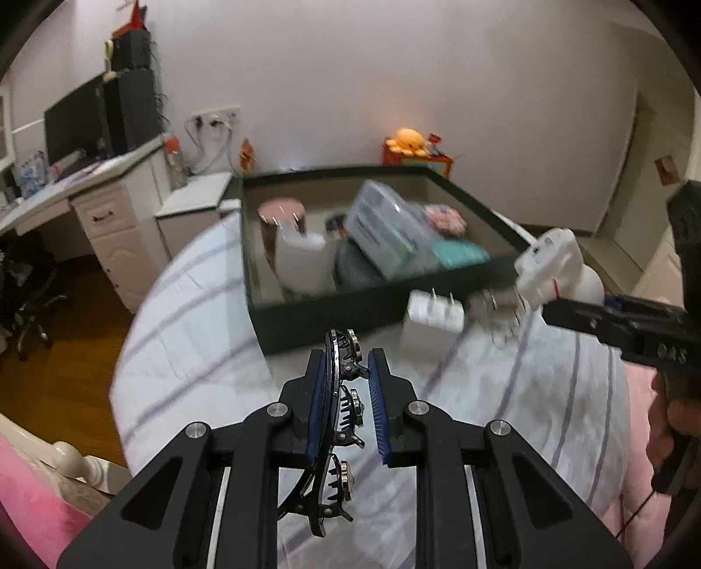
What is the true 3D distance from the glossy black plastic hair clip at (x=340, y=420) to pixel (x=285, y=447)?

Going straight from the glossy black plastic hair clip at (x=340, y=420) to pixel (x=285, y=447) covers 43 mm.

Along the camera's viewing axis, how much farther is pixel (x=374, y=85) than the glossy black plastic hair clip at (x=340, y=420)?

From the camera, pixel (x=374, y=85) is more distant than the glossy black plastic hair clip at (x=340, y=420) by 961 mm.

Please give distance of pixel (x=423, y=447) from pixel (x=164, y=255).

The Euclidean distance from pixel (x=423, y=447) to pixel (x=164, y=255) measures 1294 mm.

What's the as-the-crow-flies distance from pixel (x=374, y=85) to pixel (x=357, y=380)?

Taking depth into account, pixel (x=374, y=85) and pixel (x=357, y=380) are 1397 mm apart.

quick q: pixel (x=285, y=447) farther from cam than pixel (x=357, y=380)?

No.

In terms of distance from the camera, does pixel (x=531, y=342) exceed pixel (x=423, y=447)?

Yes.

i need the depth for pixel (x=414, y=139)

The scene depth at pixel (x=414, y=139) is 1111 mm.

